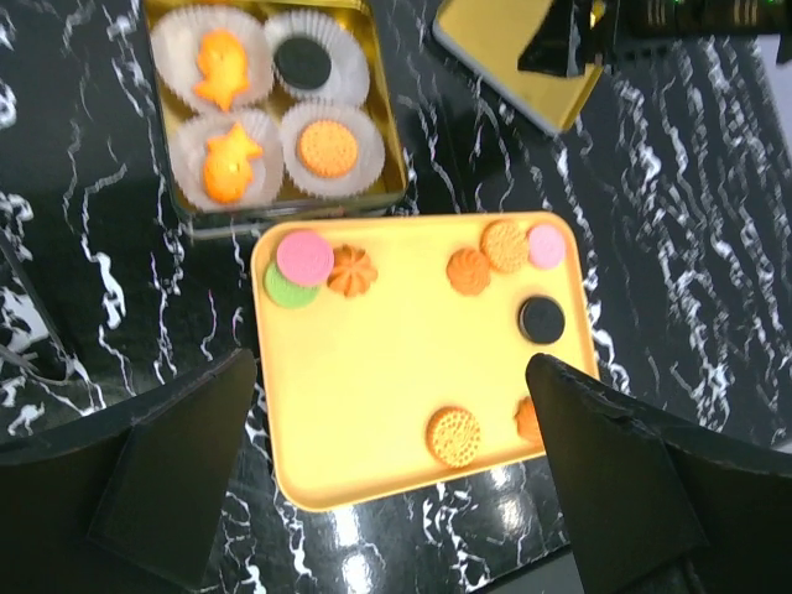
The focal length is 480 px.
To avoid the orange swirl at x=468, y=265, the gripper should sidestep left.
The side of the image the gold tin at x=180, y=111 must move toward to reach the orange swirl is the right.
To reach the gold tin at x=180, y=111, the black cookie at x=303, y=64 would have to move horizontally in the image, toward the left.
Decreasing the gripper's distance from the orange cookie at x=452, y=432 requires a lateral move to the right.
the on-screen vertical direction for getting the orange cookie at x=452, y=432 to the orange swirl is up
